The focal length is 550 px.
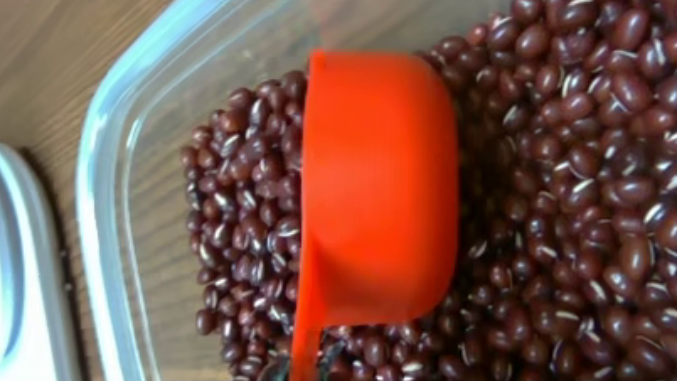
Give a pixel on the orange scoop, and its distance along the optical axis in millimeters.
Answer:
[384, 201], 103 millimeters

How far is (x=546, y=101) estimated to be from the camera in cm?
12.0

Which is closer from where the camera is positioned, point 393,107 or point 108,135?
point 393,107

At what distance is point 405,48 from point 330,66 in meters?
0.06

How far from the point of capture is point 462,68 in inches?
5.17

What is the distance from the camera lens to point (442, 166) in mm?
108

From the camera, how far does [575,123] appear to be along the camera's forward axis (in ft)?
0.38

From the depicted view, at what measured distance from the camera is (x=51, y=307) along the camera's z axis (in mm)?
305

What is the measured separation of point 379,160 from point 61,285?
0.28 m

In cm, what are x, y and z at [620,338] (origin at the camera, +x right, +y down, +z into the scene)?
(5.3, 2.8, 10.3)

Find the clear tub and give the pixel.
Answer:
(149, 117)

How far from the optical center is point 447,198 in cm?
10.8

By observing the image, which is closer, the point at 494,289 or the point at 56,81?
the point at 494,289

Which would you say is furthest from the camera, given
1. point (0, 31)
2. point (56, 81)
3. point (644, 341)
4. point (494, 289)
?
point (0, 31)

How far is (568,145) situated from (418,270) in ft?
0.14

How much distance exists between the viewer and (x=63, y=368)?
0.30 meters

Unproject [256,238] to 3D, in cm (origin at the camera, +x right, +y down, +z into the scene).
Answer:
(-2.1, 1.2, 14.2)

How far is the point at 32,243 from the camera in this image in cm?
30.7

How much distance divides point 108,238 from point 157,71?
0.05 metres
